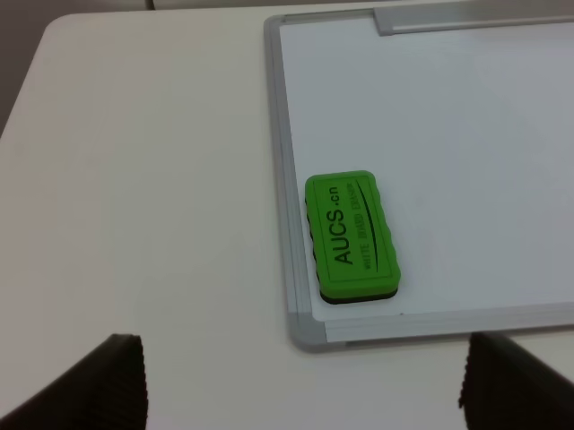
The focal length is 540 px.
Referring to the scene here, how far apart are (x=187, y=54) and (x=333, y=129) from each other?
0.568ft

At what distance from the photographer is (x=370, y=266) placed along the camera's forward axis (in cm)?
36.5

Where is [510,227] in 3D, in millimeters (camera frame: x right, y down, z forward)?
(164, 7, 413)

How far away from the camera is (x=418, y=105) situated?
0.493 metres

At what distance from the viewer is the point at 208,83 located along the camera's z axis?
0.514 metres

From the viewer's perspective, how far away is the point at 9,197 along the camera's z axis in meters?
0.437

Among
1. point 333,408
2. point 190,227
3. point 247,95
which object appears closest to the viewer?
point 333,408

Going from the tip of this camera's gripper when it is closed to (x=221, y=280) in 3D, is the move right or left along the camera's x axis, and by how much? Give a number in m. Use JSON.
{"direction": "left", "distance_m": 0.054}

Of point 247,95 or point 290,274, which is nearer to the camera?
point 290,274

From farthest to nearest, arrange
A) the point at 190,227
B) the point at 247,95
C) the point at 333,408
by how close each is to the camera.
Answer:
the point at 247,95, the point at 190,227, the point at 333,408

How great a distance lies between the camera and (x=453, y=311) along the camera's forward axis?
0.370 meters

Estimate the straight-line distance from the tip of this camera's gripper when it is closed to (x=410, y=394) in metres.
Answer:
0.240

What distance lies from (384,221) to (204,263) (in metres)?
0.135

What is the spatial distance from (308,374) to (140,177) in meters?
0.215

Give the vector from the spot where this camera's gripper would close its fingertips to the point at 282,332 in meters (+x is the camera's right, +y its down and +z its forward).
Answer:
(-0.010, 0.047, 0.242)

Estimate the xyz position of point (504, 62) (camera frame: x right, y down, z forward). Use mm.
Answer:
(203, -150, 525)

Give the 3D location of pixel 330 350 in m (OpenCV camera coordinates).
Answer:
(0.025, 0.086, 0.356)

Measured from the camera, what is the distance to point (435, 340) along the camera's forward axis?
36.3 centimetres

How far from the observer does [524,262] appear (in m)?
0.394

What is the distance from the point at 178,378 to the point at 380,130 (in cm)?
26.6

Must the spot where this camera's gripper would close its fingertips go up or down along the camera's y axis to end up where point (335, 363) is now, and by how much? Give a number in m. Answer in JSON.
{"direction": "down", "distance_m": 0.063}

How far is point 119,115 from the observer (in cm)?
49.1

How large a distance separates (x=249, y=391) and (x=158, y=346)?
0.808ft

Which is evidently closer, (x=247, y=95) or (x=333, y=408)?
(x=333, y=408)

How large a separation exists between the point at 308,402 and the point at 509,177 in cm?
24.5

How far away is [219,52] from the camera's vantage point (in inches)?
21.28
